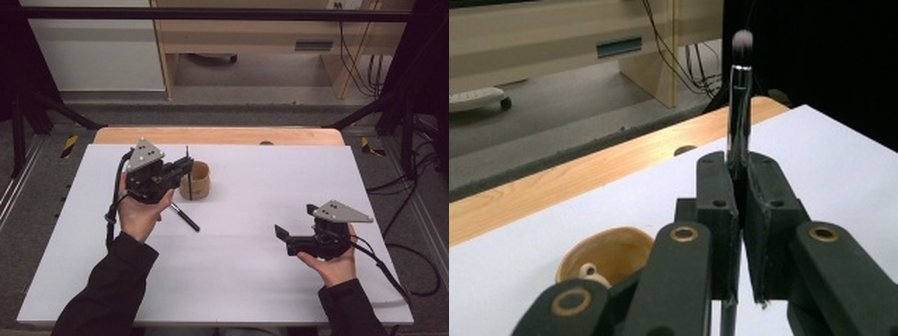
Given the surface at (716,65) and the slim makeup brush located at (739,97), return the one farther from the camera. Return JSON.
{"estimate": "surface at (716,65)"}

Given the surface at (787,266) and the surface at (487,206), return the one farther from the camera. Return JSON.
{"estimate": "surface at (487,206)"}

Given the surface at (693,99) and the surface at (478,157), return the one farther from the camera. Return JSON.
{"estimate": "surface at (693,99)"}

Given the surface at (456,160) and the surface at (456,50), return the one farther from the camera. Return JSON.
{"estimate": "surface at (456,160)"}

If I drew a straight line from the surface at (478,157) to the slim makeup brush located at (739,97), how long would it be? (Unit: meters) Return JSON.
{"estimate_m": 1.6}

